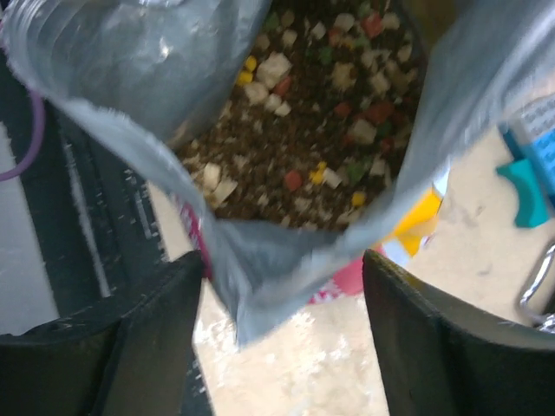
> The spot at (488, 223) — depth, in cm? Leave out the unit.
42.8
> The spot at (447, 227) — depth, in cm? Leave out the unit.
42.1
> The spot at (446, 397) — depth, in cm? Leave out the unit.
7.1
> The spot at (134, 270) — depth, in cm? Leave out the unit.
37.2
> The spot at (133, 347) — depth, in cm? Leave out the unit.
8.2
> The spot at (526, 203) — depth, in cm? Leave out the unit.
42.0
